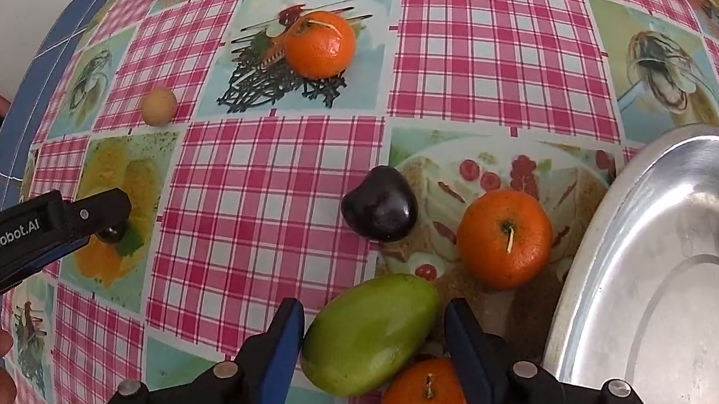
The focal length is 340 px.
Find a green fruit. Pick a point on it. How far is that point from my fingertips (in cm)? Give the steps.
Where the fingertips would meet: pixel (374, 312), depth ~ 12.9 cm
Green fruit: pixel (373, 326), depth ~ 10.6 cm
Ahead = object depth - fingertip depth = 10.6 - 12.9 = -2.3 cm
Right of the fingertips ~ 0.0 cm
Down from the fingertips ~ -0.2 cm
Straight-line distance = sqrt(ahead**2 + right**2 + down**2) = sqrt((-2.3)**2 + 0.0**2 + (-0.2)**2) = 2.3 cm
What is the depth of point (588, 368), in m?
0.113
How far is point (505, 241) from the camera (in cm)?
10.7
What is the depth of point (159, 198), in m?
0.171
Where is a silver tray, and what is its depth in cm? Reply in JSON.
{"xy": [635, 302], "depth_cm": 11.6}
